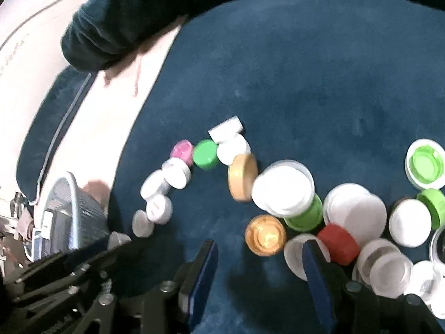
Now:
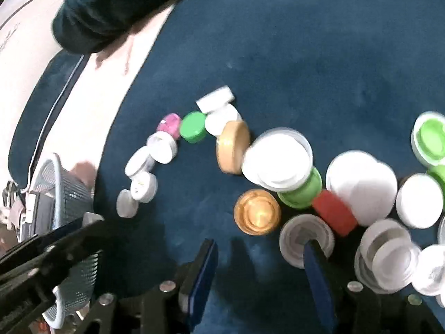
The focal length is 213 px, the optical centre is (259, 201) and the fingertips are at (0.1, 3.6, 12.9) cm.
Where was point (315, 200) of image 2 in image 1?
[316, 224]
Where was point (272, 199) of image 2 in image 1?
[279, 223]
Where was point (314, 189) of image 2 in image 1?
[316, 215]
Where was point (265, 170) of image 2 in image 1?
[272, 198]
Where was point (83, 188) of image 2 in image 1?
[96, 207]
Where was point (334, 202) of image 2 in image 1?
[333, 225]
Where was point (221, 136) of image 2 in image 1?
[232, 167]
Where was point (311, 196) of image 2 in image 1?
[313, 220]
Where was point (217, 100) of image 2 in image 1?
[227, 130]
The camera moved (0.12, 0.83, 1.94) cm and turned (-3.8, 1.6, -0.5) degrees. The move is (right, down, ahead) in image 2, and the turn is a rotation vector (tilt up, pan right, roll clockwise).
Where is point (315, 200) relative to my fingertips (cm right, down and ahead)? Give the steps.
Same point in image 1: (316, 224)
Lens distortion: too large to triangulate
Depth ≈ 12.5 cm
Right of the camera = (x - centre x) × depth / focal length = (315 - 259) × 12.5 / 213 = 3.3 cm
Down from the camera = (y - centre y) × depth / focal length = (200 - 201) × 12.5 / 213 = -0.1 cm
From the fingertips = (right, down, depth) - fingertips = (3.3, -0.1, 12.5) - (0.1, 3.6, 12.9) = (3.2, -3.7, -0.4) cm
Would closing now pinch that exact spot? no
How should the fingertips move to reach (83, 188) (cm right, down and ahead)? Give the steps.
Same point in image 1: (96, 207)
Lens distortion: too large to triangulate
Depth ≈ 20.1 cm
Right of the camera ≈ -22.5 cm
Down from the camera ≈ -1.6 cm
From the fingertips = (right, down, depth) - fingertips = (-22.5, -1.6, 20.1) - (0.1, 3.6, 12.9) = (-22.6, -5.2, 7.2) cm
Would closing now pinch that exact spot? no
